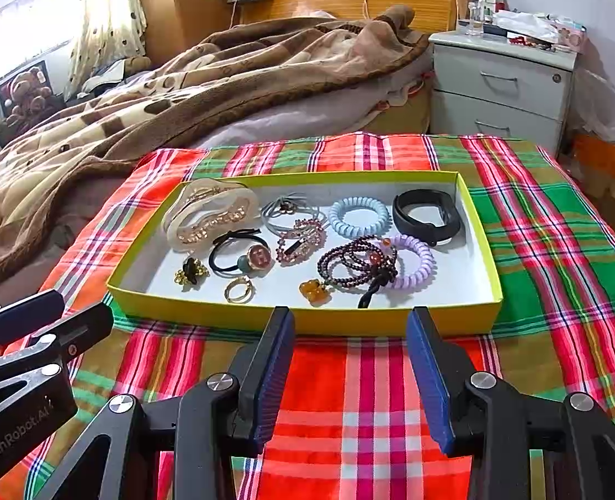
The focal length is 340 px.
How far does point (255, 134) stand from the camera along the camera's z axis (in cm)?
61.3

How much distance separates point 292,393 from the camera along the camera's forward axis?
0.187 meters

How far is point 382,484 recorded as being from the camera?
5.52 inches

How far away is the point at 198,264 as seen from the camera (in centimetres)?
26.7

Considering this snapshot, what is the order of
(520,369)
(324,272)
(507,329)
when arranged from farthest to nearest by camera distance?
(324,272)
(507,329)
(520,369)

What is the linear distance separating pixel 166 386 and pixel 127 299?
0.239 feet

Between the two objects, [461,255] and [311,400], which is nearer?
[311,400]

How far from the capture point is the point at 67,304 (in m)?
0.263

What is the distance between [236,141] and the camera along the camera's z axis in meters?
0.600

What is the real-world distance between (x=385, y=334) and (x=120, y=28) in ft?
9.049

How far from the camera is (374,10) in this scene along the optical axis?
1163 millimetres

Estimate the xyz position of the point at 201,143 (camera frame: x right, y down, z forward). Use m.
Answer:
(-0.199, -0.191, 0.583)

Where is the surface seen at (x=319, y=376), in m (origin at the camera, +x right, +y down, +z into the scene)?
(0.006, 0.075, 0.194)

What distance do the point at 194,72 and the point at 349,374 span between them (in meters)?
1.125

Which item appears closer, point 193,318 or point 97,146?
point 193,318

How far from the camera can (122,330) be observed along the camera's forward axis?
23.3cm

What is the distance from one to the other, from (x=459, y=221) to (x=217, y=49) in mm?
1396

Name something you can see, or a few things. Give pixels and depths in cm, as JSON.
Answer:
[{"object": "plaid cloth", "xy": [367, 413], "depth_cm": 17.2}]
